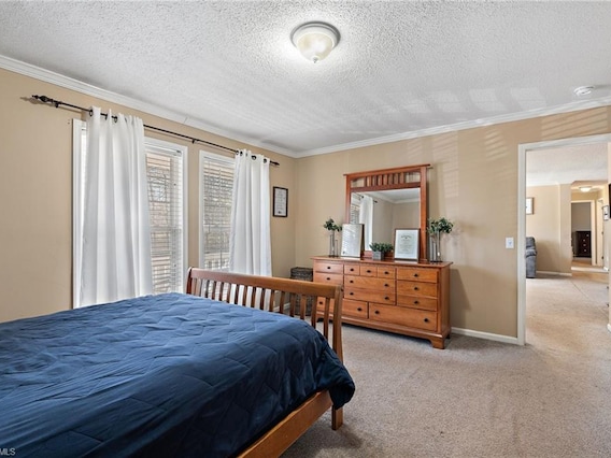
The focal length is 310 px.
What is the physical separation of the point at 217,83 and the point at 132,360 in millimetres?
2291

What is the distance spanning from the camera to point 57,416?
914 mm

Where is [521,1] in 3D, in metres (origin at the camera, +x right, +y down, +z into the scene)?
(1.19, -1.25, 1.66)

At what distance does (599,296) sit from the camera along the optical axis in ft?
17.8

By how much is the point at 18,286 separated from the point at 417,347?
11.6 feet

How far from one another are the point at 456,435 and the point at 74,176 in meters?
3.44

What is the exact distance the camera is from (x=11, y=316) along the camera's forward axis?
2.36m

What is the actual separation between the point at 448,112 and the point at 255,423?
10.8 ft

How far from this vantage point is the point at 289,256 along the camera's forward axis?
4962mm

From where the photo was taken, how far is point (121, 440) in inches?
36.8

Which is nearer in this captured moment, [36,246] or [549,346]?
[36,246]

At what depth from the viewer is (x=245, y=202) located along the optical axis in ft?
13.2

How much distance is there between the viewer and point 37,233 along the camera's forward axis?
2.47 m

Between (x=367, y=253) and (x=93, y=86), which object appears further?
(x=367, y=253)

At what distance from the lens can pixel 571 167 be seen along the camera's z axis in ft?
19.9

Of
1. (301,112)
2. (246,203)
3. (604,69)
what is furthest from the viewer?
(246,203)

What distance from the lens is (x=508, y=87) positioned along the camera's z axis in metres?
2.64

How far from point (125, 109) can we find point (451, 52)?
2.90 m

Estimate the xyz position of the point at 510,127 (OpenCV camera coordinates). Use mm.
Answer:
(2252, -1115, 3310)

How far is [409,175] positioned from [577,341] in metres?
2.62

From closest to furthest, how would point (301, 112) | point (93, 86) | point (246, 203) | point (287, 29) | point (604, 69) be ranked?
point (287, 29), point (604, 69), point (93, 86), point (301, 112), point (246, 203)

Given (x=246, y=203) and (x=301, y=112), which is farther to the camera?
(x=246, y=203)

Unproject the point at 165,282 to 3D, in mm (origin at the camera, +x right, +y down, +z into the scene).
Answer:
(-1504, 573, 3356)
